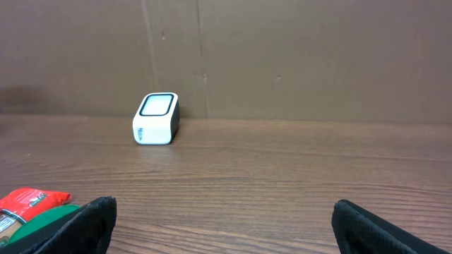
How much lateral travel brings the tool tip in line with the pasta package at pixel column 29, row 201?
10.9in left
I need the approach-axis distance from the fingertips to the pasta package at pixel column 29, row 201.
6.9in
